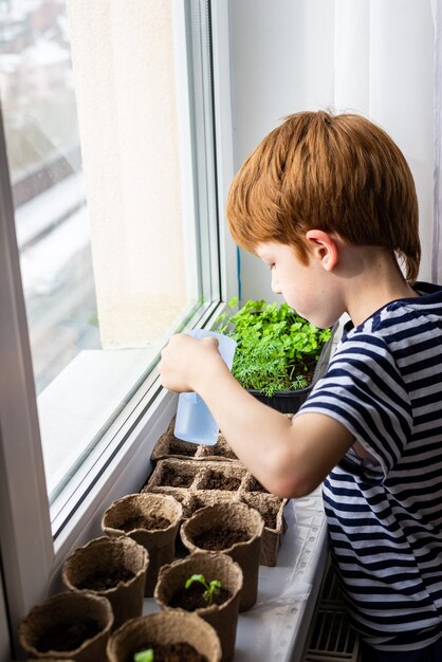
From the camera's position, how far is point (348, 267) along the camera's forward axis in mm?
1053

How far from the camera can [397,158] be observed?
3.45 feet

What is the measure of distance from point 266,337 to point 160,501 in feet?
1.53

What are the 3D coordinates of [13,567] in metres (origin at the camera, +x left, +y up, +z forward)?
(0.21, -0.24, 0.88)

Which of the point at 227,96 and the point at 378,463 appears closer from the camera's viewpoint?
the point at 378,463

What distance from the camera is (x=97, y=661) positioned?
0.83 m

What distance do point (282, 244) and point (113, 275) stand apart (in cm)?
48

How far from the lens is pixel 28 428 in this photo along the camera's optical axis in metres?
0.87

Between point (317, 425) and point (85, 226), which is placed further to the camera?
point (85, 226)

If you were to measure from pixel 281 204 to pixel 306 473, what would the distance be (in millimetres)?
332

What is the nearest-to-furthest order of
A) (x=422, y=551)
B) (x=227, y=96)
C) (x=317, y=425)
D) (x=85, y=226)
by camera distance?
(x=317, y=425) → (x=422, y=551) → (x=85, y=226) → (x=227, y=96)

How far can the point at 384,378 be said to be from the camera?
3.09 ft

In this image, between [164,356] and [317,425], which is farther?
[164,356]

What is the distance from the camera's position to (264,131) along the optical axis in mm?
1671

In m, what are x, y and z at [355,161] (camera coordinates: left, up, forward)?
(-0.16, 0.20, 1.02)

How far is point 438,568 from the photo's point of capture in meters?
1.08

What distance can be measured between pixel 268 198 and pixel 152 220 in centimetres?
57

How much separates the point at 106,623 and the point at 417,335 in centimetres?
47

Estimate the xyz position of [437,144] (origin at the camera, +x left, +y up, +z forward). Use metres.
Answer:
(-0.36, 0.31, 1.41)

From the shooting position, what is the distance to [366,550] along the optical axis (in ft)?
3.59

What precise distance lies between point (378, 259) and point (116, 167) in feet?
1.81

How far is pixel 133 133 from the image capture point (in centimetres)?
147

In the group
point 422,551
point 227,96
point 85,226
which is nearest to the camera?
point 422,551
